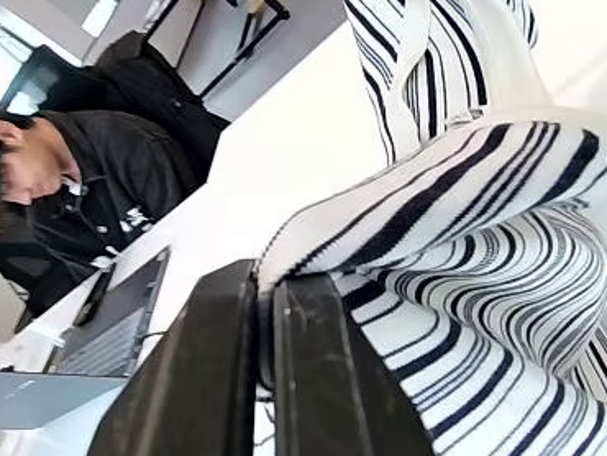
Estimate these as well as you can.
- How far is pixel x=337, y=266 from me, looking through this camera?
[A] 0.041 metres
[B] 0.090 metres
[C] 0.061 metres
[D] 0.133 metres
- [B]
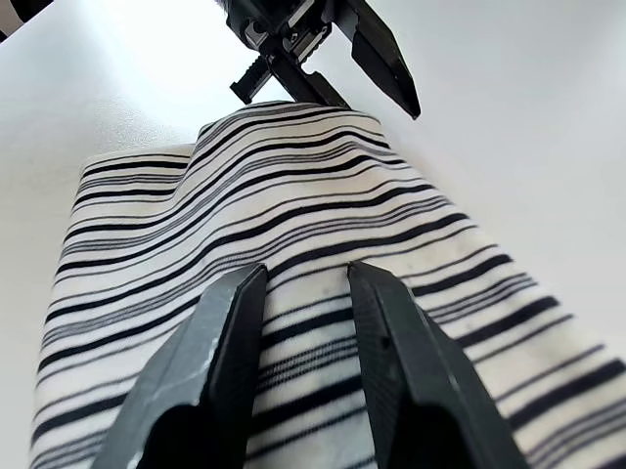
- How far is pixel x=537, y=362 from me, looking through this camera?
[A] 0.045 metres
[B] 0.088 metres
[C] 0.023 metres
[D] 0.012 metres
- [B]
